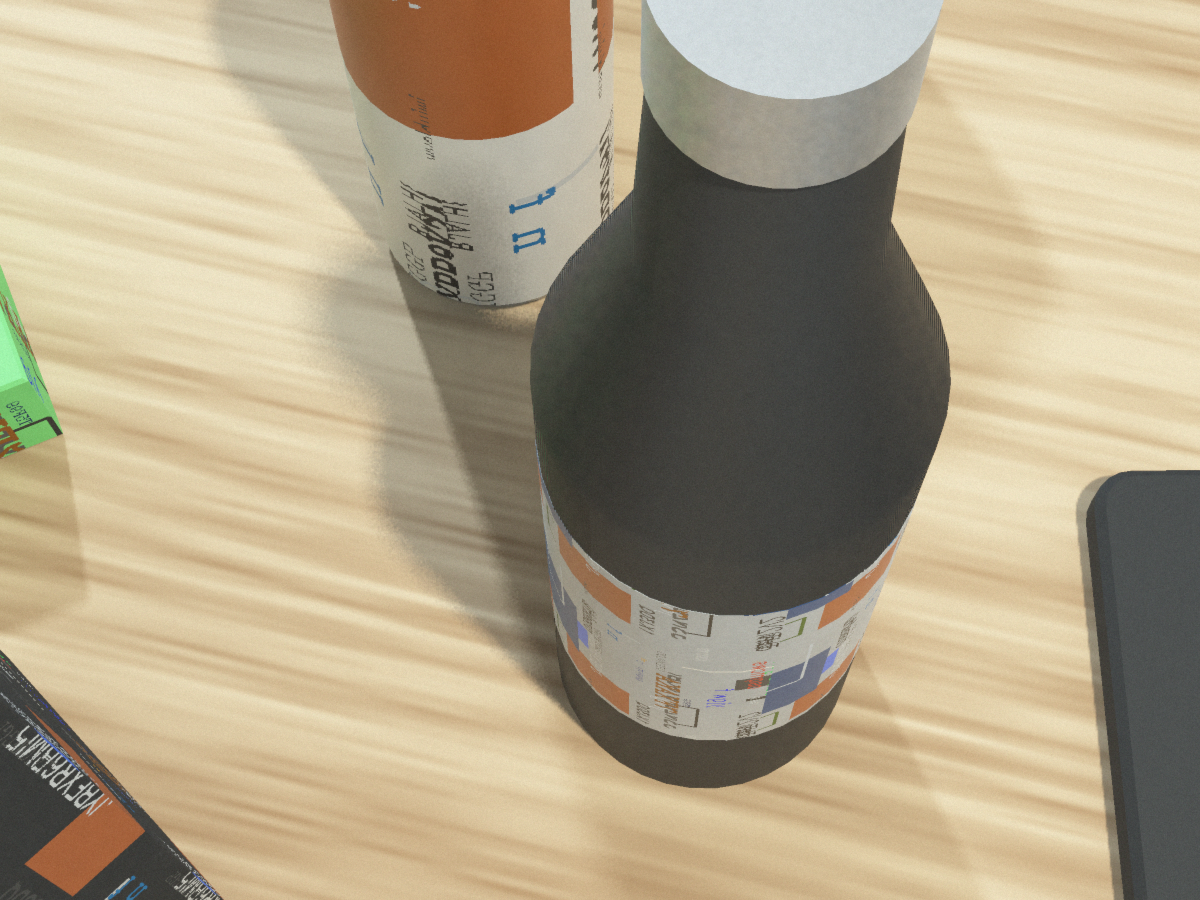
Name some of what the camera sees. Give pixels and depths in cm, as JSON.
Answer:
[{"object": "bottle", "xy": [739, 387], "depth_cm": 24.3}]

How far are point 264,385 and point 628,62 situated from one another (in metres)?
0.12

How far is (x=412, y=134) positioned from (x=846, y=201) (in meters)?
0.17

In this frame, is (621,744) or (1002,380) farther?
(1002,380)

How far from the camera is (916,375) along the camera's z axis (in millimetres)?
261

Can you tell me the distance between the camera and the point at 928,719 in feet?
1.31

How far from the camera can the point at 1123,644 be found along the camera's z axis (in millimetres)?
394

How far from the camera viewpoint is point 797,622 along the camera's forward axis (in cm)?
29.8

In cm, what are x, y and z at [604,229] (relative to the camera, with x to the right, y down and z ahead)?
(0.1, -2.9, 25.9)

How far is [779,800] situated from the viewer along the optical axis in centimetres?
39.5

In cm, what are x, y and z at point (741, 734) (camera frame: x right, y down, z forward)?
(2.6, 5.2, 35.7)

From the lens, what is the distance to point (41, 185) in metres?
0.45

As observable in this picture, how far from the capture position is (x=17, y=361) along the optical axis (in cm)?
40.2

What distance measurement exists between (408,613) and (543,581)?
0.03m

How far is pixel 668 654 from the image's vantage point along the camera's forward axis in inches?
12.33

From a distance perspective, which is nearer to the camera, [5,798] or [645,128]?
[645,128]

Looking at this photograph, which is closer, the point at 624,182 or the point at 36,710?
the point at 36,710

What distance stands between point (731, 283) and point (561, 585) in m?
0.12
